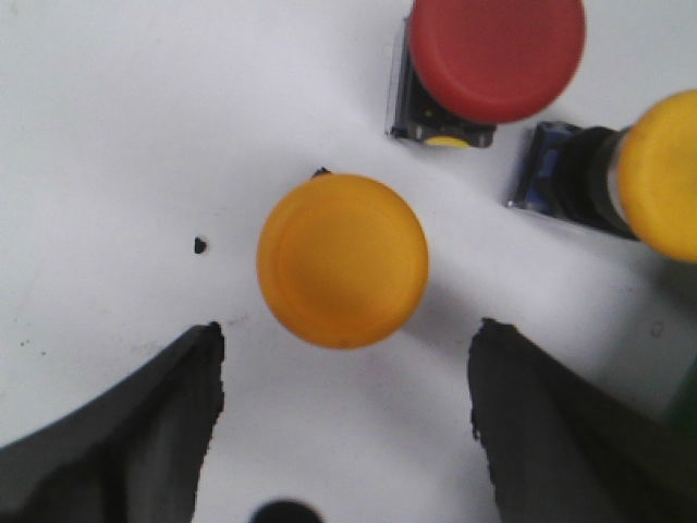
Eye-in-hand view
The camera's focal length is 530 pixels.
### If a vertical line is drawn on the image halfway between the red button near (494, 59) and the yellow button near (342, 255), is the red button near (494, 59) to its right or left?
right

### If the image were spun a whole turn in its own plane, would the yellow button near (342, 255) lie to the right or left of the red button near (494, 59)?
left

